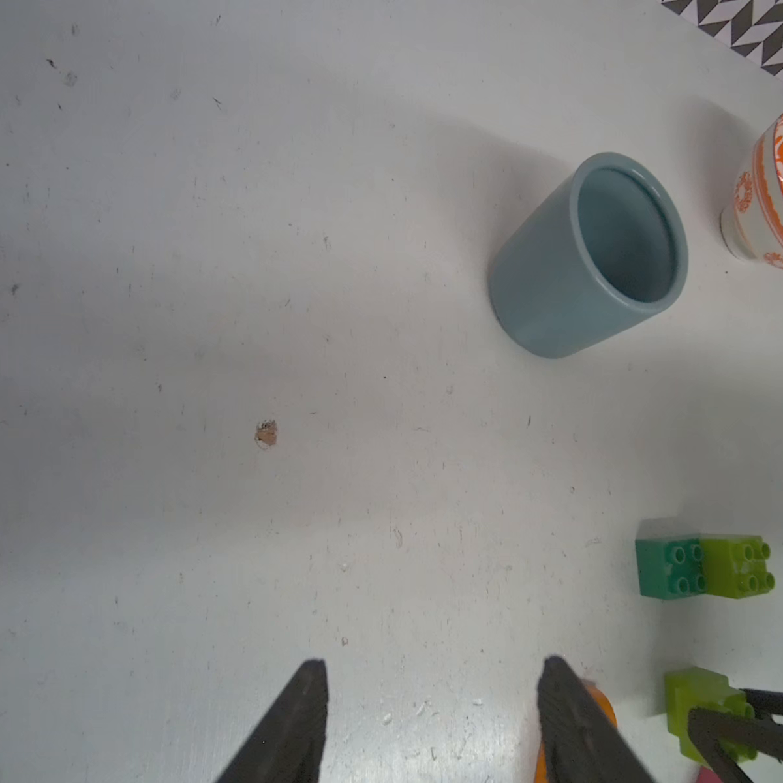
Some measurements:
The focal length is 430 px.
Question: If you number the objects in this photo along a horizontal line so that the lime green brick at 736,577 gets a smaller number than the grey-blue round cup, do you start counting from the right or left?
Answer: right

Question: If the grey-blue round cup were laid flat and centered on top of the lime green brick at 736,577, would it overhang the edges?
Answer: yes

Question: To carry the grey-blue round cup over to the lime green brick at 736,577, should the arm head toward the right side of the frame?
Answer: yes

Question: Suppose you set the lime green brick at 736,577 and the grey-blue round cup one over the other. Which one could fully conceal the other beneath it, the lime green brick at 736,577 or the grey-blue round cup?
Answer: the grey-blue round cup

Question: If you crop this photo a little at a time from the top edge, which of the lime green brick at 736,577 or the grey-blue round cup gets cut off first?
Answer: the grey-blue round cup

